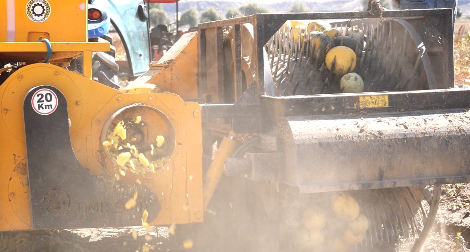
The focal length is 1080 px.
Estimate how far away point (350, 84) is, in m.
8.109
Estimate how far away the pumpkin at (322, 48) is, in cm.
878.9
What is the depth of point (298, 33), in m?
9.664
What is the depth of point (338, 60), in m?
8.414
